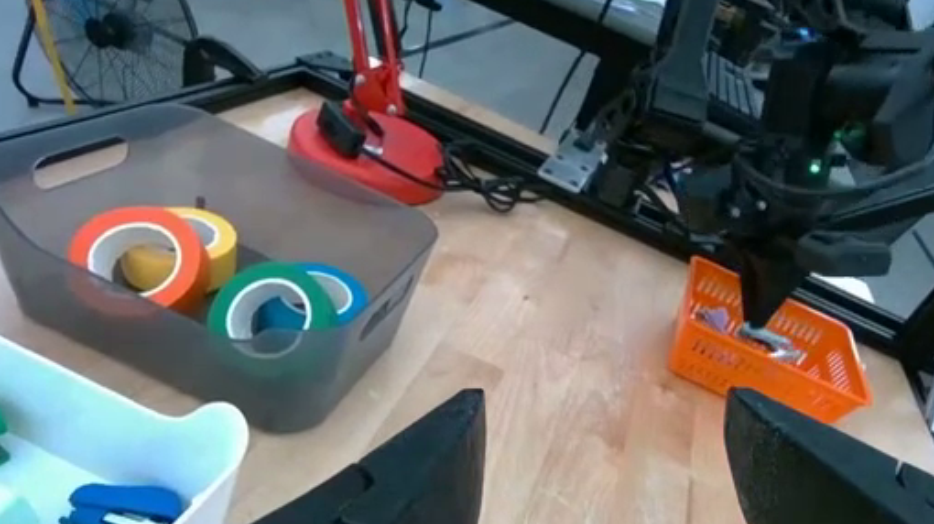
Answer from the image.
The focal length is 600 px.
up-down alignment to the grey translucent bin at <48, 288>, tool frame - down: 3.4 cm
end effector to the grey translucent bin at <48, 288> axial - 17.3 cm
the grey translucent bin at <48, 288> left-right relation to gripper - left
